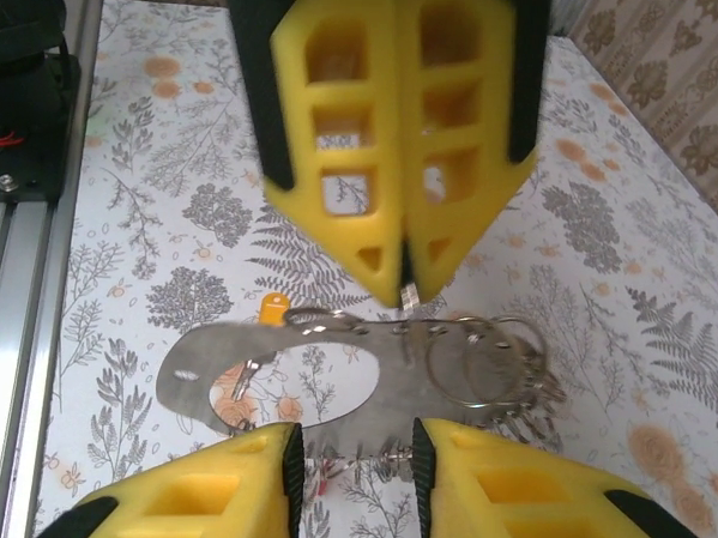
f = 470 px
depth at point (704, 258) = 520 millimeters
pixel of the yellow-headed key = (271, 307)
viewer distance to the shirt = not in this picture
